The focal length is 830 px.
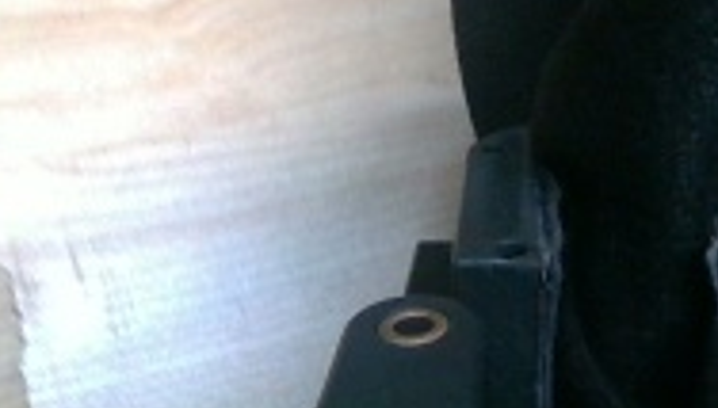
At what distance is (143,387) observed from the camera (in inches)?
6.55

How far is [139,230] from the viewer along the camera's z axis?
0.180 m

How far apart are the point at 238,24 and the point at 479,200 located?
0.128 m

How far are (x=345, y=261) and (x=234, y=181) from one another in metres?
0.030

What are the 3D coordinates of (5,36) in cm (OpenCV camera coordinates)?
(-7.6, -3.7, 19.9)

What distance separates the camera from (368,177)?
0.187 meters

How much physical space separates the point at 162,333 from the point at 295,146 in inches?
1.89

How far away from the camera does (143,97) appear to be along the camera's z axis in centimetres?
19.4

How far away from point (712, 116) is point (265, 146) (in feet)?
0.407

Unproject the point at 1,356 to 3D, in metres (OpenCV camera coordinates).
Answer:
(-0.064, 0.028, 0.169)

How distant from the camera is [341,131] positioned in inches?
7.55

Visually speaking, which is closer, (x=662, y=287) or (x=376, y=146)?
(x=662, y=287)

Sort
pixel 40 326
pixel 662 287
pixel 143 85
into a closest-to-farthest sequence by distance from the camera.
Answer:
pixel 662 287
pixel 40 326
pixel 143 85

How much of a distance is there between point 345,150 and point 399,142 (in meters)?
0.012

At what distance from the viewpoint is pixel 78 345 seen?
0.170 metres

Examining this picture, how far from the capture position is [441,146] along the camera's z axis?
191 mm

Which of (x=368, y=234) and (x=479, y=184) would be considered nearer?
(x=479, y=184)

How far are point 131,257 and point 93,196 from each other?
16mm

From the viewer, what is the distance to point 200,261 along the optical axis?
17.7 cm

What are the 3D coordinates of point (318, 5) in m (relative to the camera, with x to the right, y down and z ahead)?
(-0.009, -0.049, 0.207)

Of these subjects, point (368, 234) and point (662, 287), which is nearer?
point (662, 287)

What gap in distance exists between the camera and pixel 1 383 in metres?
0.166

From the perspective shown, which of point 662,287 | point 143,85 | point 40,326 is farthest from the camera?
point 143,85
